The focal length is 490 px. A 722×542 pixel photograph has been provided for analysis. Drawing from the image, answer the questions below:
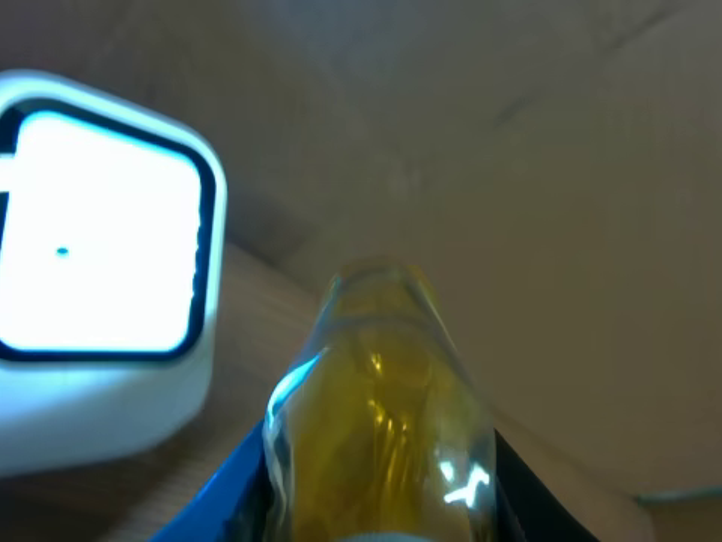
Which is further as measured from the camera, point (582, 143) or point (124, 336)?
point (582, 143)

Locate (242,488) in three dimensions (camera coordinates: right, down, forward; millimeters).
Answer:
(-16, 30, 68)

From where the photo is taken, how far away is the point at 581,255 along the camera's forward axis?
30.5 cm

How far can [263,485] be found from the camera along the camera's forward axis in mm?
74

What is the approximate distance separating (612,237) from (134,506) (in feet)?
0.948

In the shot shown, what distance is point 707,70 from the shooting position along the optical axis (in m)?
0.208

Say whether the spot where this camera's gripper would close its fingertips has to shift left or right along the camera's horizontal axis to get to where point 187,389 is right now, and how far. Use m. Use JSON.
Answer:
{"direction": "left", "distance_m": 0.072}

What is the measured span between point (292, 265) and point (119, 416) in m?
0.169

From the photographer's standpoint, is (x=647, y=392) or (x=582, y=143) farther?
(x=647, y=392)

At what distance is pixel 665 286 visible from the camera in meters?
0.319

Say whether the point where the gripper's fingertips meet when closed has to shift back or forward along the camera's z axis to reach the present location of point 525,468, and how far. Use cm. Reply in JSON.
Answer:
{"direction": "back", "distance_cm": 2.3}

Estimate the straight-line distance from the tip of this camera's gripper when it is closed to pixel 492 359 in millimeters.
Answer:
339

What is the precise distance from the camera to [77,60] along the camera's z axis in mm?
243

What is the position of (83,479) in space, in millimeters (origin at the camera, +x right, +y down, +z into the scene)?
(-110, 83, 201)

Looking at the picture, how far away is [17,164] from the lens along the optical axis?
0.152m

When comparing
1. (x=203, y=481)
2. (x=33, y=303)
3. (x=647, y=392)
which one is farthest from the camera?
(x=647, y=392)

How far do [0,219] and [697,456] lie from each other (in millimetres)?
676

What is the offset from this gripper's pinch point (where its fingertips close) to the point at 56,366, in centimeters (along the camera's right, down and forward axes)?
(-10.0, -0.5, 6.1)

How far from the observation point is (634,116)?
22.9 centimetres

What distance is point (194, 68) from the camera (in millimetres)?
239

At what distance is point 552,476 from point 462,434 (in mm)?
535

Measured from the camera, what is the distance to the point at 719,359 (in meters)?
0.378

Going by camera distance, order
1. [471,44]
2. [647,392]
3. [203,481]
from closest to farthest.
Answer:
[471,44] → [203,481] → [647,392]

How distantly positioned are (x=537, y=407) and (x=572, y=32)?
368mm

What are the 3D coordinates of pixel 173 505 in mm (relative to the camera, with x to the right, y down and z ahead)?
(-82, 104, 220)

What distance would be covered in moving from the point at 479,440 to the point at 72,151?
155 millimetres

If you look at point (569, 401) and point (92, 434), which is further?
point (569, 401)
